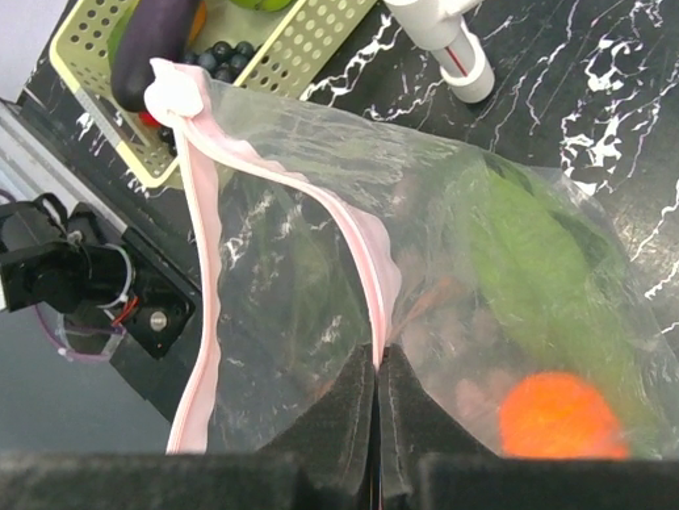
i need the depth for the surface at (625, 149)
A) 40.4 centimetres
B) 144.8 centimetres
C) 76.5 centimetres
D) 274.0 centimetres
A) 40.4 centimetres
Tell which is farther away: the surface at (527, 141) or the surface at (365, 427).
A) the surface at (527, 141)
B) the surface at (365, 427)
A) the surface at (527, 141)
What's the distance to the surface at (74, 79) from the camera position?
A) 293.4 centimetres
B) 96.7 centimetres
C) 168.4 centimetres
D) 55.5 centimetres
D) 55.5 centimetres
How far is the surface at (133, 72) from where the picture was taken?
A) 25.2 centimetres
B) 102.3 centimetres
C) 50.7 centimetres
C) 50.7 centimetres
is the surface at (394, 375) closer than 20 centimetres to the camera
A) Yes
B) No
A) Yes
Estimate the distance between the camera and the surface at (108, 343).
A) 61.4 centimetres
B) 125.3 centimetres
A) 61.4 centimetres
